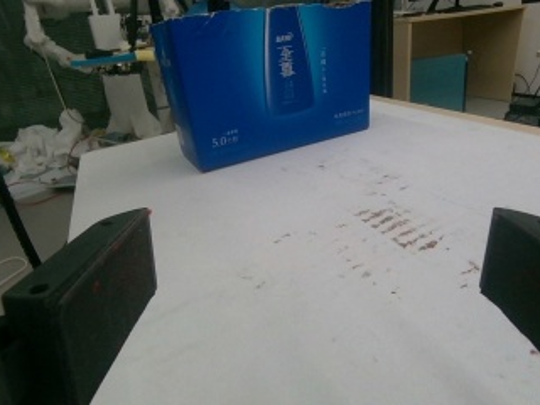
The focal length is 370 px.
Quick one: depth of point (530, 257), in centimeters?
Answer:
8.0 cm
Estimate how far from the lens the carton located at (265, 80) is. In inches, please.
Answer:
18.3 in
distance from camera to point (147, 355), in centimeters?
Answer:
21.5 cm
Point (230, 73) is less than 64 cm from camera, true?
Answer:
yes
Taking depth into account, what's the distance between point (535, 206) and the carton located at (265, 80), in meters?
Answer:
0.324 m
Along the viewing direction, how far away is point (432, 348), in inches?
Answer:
7.2 in
